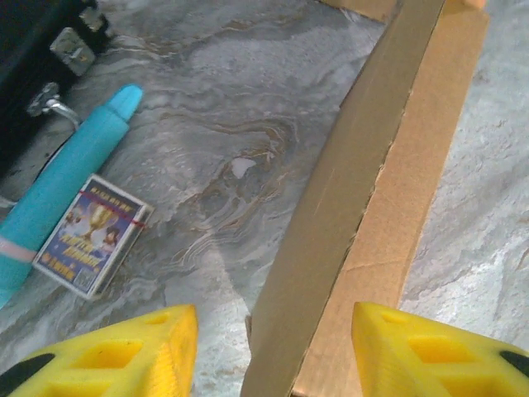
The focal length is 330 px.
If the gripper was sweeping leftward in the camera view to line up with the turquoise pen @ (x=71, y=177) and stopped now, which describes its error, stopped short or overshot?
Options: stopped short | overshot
stopped short
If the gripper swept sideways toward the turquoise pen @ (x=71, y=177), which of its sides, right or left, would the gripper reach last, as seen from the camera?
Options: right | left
left
